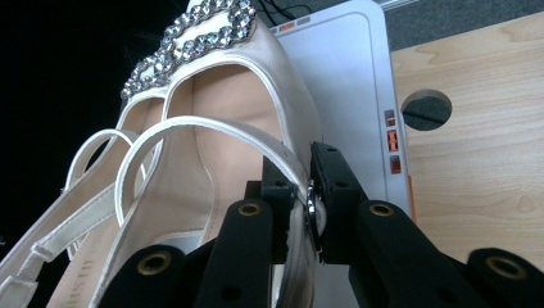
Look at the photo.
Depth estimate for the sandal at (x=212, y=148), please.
0.151 m.

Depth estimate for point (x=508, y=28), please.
0.291 m.

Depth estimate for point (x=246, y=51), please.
0.109 m.

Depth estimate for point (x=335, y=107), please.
0.170 m.

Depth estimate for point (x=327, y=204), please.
0.073 m.

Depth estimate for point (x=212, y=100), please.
0.153 m.

